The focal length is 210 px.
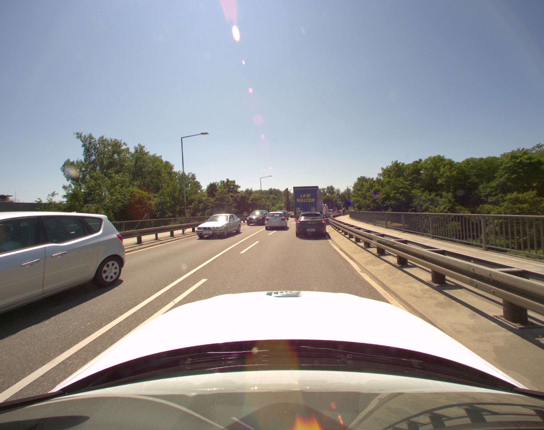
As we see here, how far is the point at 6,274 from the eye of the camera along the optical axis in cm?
308

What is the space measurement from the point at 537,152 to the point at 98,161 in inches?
4816

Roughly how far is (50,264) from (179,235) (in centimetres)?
992

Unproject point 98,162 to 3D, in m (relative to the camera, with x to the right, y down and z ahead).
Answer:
(-47.19, -14.11, 60.00)

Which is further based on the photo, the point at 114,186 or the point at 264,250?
the point at 114,186

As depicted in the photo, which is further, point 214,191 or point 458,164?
point 458,164

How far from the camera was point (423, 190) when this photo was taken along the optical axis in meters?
59.4

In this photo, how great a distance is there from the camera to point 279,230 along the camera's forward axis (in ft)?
52.9

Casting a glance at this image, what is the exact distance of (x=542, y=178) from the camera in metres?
49.4

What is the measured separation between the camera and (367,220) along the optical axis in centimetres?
1722

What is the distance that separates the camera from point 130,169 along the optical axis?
195 ft

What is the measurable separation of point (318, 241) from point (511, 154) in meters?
71.8

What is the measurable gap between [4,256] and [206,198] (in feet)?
138

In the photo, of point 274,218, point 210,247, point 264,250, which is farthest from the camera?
point 274,218

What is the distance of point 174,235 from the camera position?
519 inches

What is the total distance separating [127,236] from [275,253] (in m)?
4.33

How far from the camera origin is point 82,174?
59.9m

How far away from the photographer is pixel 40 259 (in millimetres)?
3464

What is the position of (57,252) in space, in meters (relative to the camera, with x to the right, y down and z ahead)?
(-3.53, 0.60, 3.68)

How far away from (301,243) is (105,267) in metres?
7.00

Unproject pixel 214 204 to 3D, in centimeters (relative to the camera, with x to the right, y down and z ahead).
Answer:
(-1079, -192, 4073)

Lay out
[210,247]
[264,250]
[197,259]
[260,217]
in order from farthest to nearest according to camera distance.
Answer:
[260,217] → [210,247] → [264,250] → [197,259]

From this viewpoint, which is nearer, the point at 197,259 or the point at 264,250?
the point at 197,259
